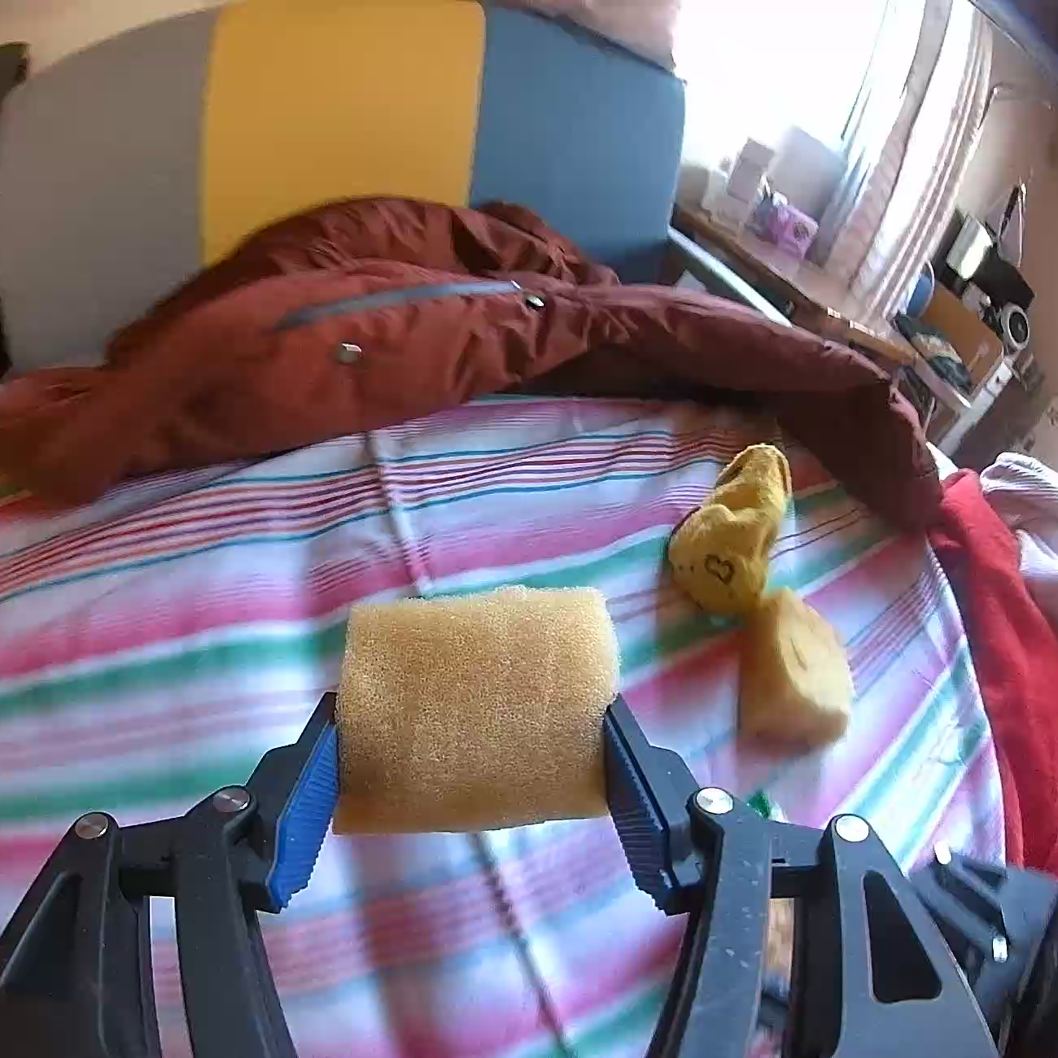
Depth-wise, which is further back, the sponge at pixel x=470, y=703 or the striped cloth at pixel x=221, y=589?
My answer is the striped cloth.
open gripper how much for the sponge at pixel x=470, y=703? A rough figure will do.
I'd say 6 cm.
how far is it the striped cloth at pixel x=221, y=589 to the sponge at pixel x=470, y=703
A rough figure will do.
Around 13 cm.
